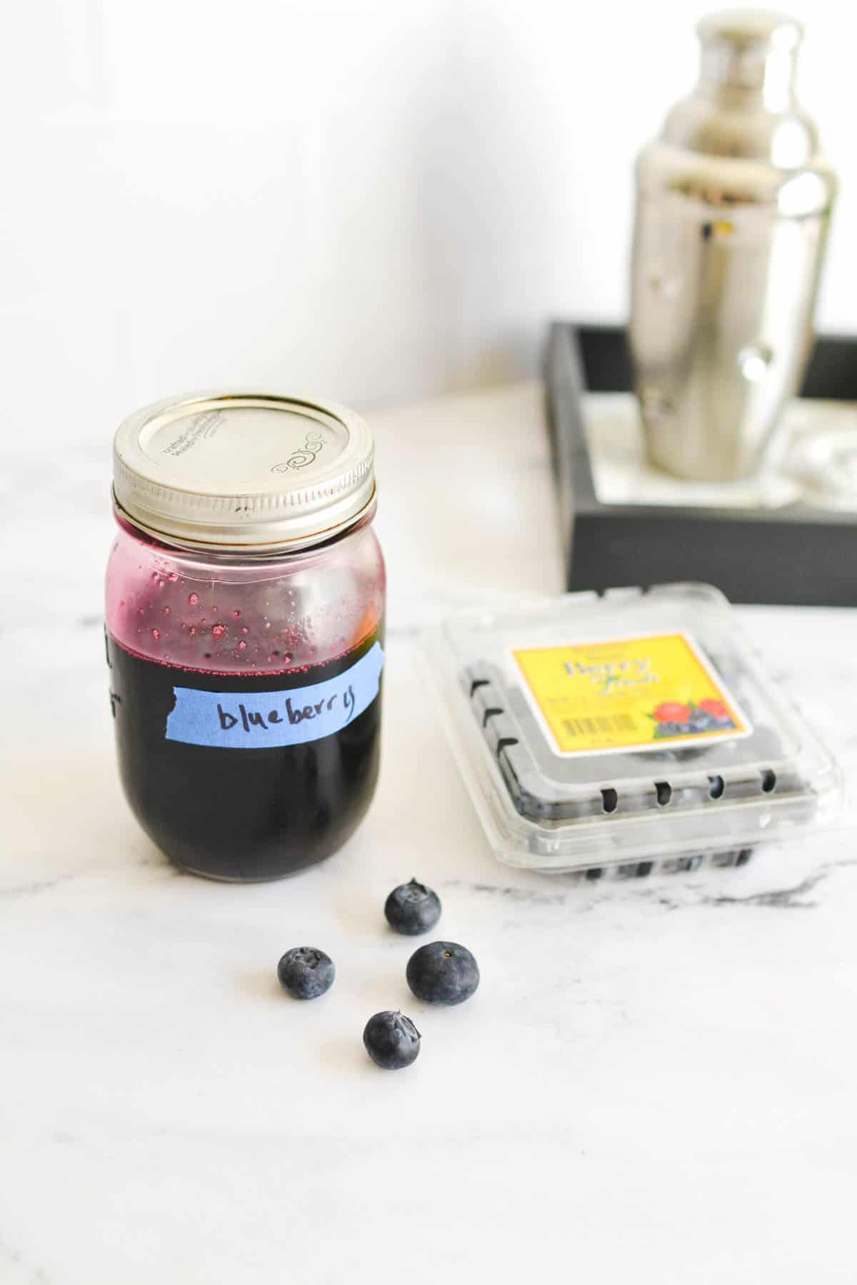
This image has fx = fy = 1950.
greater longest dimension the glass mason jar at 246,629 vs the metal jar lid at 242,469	The glass mason jar
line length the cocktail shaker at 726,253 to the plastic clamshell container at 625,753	254 mm
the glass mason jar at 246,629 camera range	553 mm
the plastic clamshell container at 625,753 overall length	134 mm
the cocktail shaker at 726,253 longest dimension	189 mm
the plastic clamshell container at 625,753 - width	94 mm
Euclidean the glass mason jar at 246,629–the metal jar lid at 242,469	45 mm
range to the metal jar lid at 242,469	543 mm
